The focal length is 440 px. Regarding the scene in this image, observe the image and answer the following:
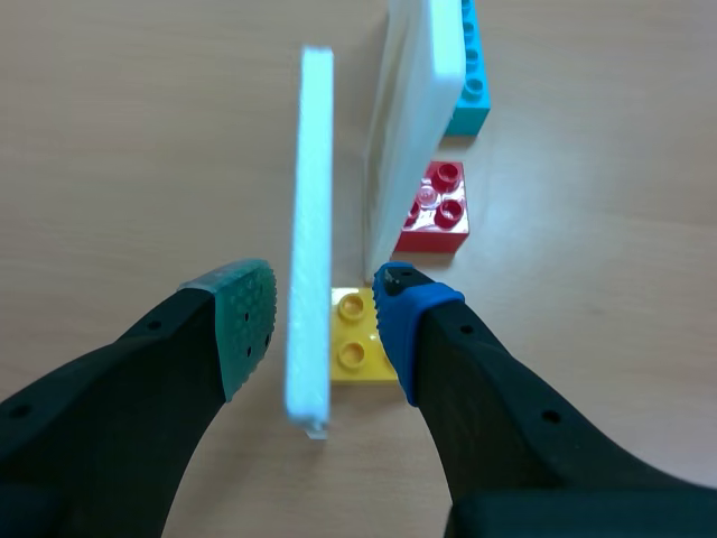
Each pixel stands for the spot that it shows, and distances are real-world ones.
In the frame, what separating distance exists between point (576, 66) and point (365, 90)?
0.110 meters

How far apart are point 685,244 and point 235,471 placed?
208 mm

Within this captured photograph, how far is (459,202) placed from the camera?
17.1 centimetres

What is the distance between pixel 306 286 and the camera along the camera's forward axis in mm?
90

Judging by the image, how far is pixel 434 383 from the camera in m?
0.091

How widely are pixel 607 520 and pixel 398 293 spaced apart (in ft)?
0.219

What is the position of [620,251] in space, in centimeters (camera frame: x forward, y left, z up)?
(18.9, -11.1, 0.7)

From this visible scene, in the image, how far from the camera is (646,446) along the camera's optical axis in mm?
163

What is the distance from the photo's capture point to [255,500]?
0.499 feet

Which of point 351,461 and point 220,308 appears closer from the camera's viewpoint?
point 220,308

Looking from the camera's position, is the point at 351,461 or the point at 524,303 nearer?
the point at 351,461

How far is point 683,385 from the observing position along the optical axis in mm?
171

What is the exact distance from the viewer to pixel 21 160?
0.194 meters

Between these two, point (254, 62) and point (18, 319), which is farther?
point (254, 62)

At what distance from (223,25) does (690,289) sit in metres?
0.255

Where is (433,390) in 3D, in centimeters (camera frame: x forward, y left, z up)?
(9.3, -1.4, -2.6)

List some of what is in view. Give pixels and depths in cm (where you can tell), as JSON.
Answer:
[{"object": "yellow brick", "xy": [356, 342], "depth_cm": 16.1}, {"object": "blue brick", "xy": [471, 79]}, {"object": "red brick", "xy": [437, 206], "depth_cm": 17.1}]

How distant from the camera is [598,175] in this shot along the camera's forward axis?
201 millimetres
